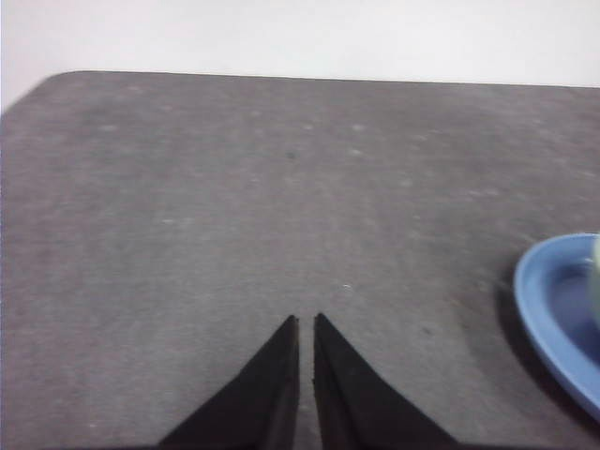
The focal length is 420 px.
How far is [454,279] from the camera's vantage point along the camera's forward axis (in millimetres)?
329

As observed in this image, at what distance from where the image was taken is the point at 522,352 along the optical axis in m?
0.276

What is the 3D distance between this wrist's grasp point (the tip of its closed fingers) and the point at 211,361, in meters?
0.154

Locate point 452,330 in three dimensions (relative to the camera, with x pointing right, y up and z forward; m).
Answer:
(0.098, -0.071, 0.287)

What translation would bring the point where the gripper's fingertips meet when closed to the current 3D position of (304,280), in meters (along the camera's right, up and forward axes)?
(-0.003, -0.012, 0.195)

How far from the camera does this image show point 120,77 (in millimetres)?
666

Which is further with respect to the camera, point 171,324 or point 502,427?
point 171,324

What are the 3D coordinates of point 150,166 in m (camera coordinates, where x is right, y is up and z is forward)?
(-0.163, 0.062, 0.445)

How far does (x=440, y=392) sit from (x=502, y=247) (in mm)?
169

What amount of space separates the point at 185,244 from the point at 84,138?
0.240 meters

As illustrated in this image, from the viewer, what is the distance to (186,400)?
0.772 ft

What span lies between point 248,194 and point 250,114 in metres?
0.204

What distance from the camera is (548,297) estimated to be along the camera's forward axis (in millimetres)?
316

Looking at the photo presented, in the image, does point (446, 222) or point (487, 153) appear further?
point (487, 153)

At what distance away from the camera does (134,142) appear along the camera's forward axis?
1.603 ft

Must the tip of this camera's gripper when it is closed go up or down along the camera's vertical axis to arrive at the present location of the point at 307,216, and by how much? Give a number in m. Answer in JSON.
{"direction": "up", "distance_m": 0.038}

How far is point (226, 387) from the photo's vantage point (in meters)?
0.084

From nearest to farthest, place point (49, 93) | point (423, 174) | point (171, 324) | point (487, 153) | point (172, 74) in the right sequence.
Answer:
1. point (171, 324)
2. point (423, 174)
3. point (487, 153)
4. point (49, 93)
5. point (172, 74)

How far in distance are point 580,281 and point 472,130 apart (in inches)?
11.67

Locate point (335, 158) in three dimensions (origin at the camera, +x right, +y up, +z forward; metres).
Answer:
(0.032, 0.076, 0.485)

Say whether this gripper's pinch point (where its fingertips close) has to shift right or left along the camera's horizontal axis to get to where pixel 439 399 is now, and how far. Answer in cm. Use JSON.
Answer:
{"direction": "right", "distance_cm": 7.4}

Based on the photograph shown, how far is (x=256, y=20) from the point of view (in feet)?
2.131

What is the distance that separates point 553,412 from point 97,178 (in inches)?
16.37

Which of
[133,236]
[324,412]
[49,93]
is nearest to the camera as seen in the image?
[324,412]

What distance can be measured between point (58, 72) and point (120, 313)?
54.7 centimetres

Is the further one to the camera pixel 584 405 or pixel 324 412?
pixel 584 405

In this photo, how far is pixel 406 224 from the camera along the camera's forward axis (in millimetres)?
385
